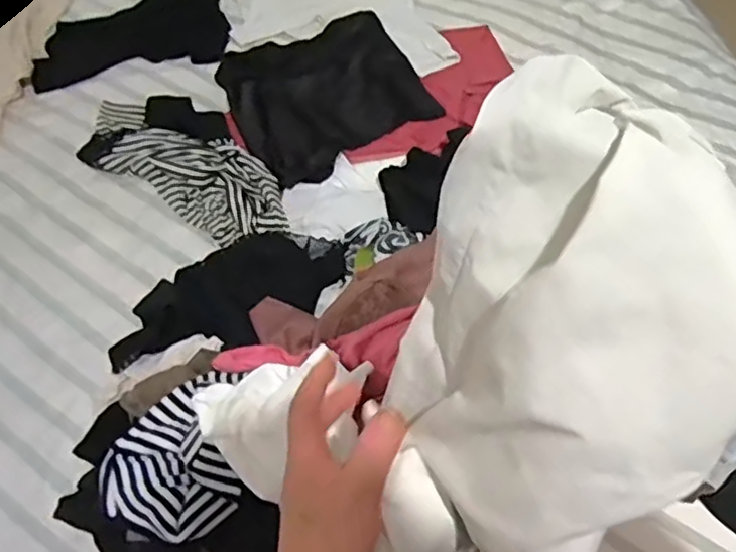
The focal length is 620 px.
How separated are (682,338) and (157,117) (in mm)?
1046

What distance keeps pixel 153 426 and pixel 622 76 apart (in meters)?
0.995

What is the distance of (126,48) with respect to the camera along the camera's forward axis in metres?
1.240

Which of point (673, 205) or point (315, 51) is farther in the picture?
point (315, 51)

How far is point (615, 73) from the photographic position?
1.145 metres

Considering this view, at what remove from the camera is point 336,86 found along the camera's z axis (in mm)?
1065

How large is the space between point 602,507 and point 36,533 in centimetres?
79.8

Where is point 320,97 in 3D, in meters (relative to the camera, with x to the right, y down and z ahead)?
(-0.082, -0.307, 1.070)

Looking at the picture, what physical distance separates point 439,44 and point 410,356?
0.972m

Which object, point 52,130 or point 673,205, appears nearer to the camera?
point 673,205

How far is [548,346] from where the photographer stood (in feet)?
0.864

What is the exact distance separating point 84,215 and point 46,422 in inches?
13.98

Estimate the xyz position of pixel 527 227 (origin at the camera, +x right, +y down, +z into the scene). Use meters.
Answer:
(0.073, -0.022, 0.283)

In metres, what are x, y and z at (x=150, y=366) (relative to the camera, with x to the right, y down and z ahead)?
(-0.311, 0.129, 0.899)

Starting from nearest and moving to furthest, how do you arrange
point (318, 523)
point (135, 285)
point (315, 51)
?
point (318, 523) → point (135, 285) → point (315, 51)

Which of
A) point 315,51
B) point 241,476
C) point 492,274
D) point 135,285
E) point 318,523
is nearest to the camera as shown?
point 492,274

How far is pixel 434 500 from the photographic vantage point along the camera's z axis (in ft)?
1.224

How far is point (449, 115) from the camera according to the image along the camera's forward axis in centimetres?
113.3

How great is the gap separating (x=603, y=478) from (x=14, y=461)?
850 millimetres

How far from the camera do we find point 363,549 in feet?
1.091

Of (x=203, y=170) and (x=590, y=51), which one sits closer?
(x=203, y=170)

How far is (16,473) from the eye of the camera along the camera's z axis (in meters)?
0.856

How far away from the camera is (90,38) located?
1.256 metres
